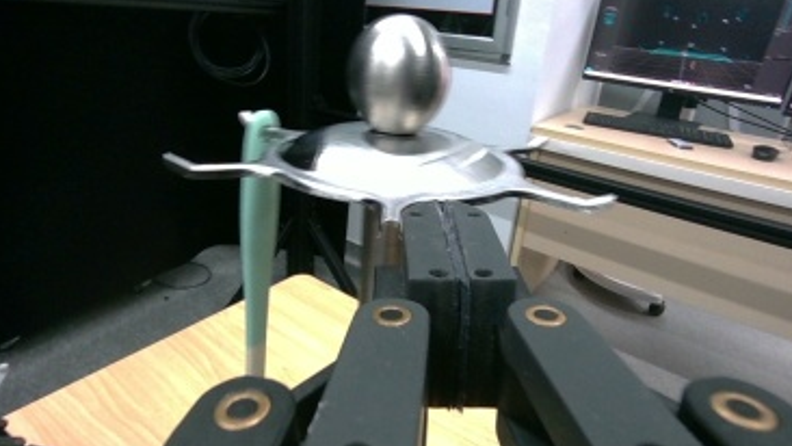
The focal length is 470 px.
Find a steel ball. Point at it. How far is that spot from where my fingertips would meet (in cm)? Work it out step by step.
Where the fingertips would meet: at (438, 237), depth ≈ 11.2 cm
Steel ball: at (399, 72), depth ≈ 13.7 cm
Ahead = object depth - fingertip depth = 13.7 - 11.2 = 2.5 cm
Right of the fingertips ≈ -0.9 cm
Down from the fingertips ≈ -4.7 cm
Straight-line distance = √(ahead² + right² + down²) = √(2.5² + (-0.9)² + (-4.7)²) = 5.4 cm
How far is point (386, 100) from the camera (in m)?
0.135
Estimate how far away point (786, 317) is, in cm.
120.2
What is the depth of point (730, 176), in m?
1.163
